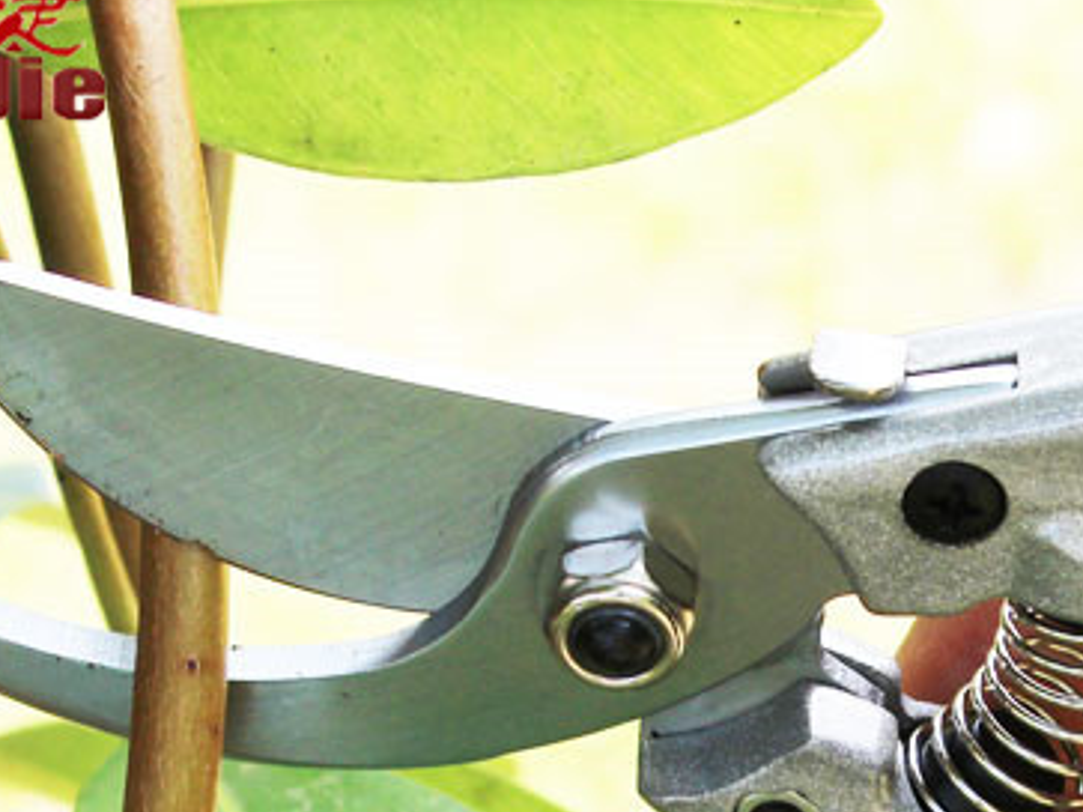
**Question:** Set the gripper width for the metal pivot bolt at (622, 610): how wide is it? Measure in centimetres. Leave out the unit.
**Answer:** 1.3

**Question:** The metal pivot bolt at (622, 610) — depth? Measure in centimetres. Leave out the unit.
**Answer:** 34.4

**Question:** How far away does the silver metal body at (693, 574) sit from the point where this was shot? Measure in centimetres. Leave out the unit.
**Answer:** 35.0

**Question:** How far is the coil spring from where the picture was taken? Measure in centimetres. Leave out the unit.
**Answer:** 36.0

